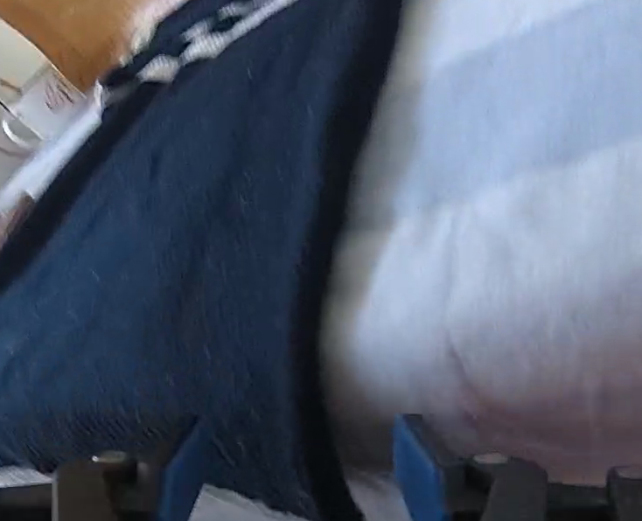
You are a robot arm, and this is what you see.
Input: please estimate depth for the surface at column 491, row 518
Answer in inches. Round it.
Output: ~3 in
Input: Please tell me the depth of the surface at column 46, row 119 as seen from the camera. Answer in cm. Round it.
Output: ~84 cm
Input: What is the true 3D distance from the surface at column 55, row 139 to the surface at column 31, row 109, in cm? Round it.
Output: ~6 cm
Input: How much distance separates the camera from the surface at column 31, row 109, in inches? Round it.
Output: ~33 in
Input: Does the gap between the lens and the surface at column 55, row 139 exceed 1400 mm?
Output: Nope
